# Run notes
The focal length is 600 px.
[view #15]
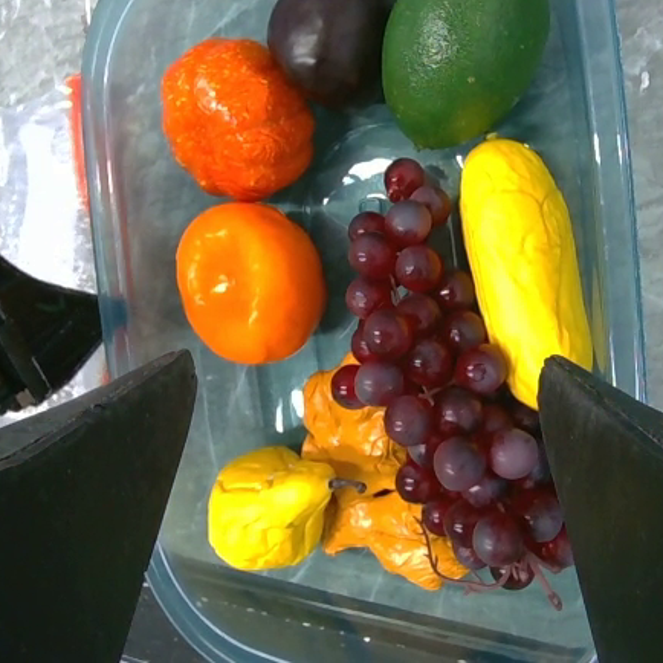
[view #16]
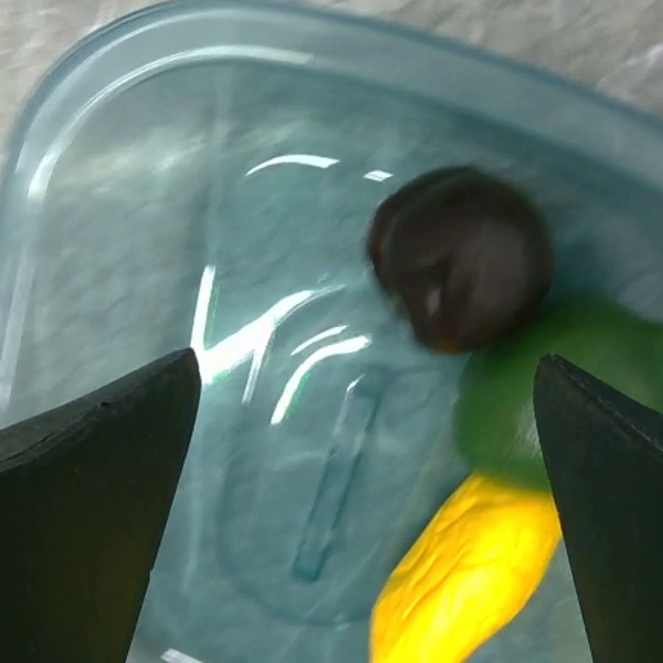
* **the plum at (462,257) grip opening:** 2.2 inches
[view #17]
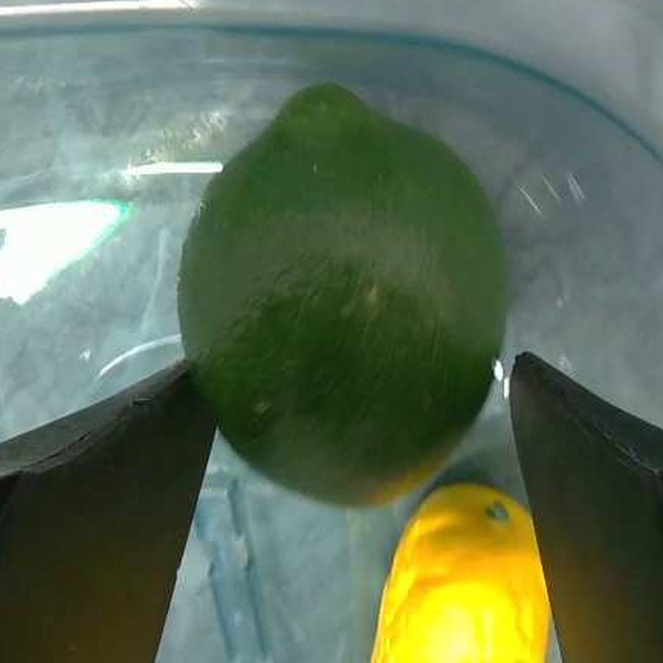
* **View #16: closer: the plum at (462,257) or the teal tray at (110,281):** The plum
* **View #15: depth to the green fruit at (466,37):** 9.1 inches
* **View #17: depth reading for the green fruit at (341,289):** 4.3 inches
